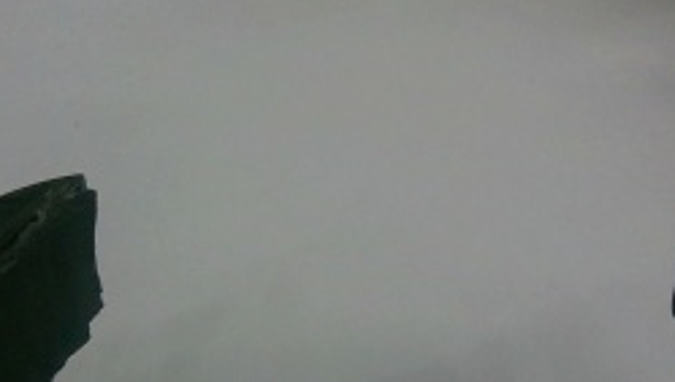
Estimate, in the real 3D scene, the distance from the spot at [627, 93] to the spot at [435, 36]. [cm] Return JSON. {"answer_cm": 8.7}
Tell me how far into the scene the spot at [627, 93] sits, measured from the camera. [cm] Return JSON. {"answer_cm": 24.4}
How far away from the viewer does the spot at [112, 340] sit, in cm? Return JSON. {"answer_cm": 15.9}
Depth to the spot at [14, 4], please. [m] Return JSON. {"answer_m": 0.288}
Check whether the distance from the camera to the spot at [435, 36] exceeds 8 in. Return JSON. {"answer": true}
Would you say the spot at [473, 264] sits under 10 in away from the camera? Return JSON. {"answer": true}
